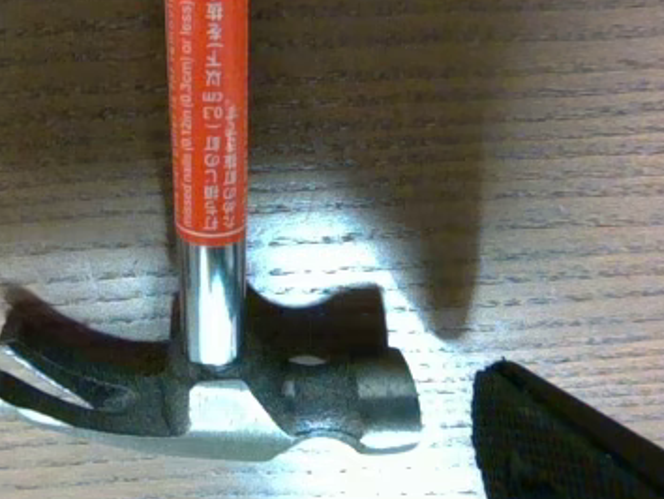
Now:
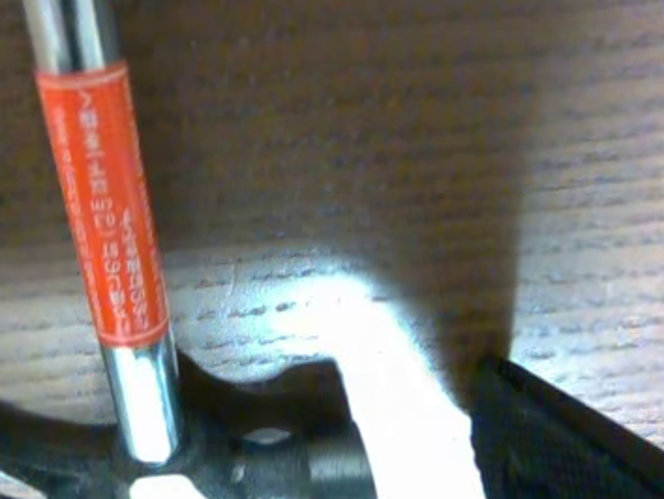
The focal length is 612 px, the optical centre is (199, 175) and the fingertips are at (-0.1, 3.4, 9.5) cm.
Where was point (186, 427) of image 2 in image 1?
[244, 337]
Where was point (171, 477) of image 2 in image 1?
[230, 381]
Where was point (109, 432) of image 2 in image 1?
[156, 349]
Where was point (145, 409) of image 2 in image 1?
[215, 310]
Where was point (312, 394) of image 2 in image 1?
[350, 324]
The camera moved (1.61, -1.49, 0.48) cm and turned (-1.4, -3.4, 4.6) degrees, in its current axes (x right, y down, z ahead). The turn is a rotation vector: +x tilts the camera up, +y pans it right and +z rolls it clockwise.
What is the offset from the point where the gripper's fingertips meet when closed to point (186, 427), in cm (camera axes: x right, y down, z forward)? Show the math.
In image 1: (244, 337)
Lens distortion: small
Without the rotation = (244, 337) rotated by (1.4, 3.4, -4.6) degrees = (293, 317)
Parallax in y = 317 - 427 = -110 px
Pixels from centre = 317 - 175 = 142 px
Depth = (focal length * move down - pixels from centre * move ahead) / parallax = (612 * (-1.49) - 142 * 0.48) / (-110) = (-911.88 - 68.16) / (-110) = -980.04 / (-110) = 8.9 cm
Right of the camera = (x - centre x) * depth / focal length = (186 - 199) * 8.9 / 612 = -0.2 cm
Down from the camera = (y - centre y) * depth / focal length = (427 - 175) * 8.9 / 612 = 3.7 cm
From the fingertips = (right, down, depth) - fingertips = (-0.2, 3.7, 8.9) - (-0.1, 3.4, 9.5) = (-0.1, 0.3, -0.6) cm
Would the fingertips close on that exact spot? yes
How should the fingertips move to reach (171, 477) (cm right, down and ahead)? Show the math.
In image 1: (230, 381)
Lens distortion: small
Without the rotation = (230, 381) rotated by (1.4, 3.4, -4.6) degrees = (282, 361)
Parallax in y = 361 - 477 = -116 px
Pixels from centre = 361 - 175 = 186 px
Depth = (focal length * move down - pixels from centre * move ahead) / parallax = (612 * (-1.49) - 186 * 0.48) / (-116) = (-911.88 - 89.28) / (-116) = -1001.16 / (-116) = 8.6 cm
Right of the camera = (x - centre x) * depth / focal length = (171 - 199) * 8.6 / 612 = -0.4 cm
Down from the camera = (y - centre y) * depth / focal length = (477 - 175) * 8.6 / 612 = 4.2 cm
From the fingertips = (right, down, depth) - fingertips = (-0.4, 4.2, 8.6) - (-0.1, 3.4, 9.5) = (-0.3, 0.8, -0.9) cm
Would the fingertips close on that exact spot? yes
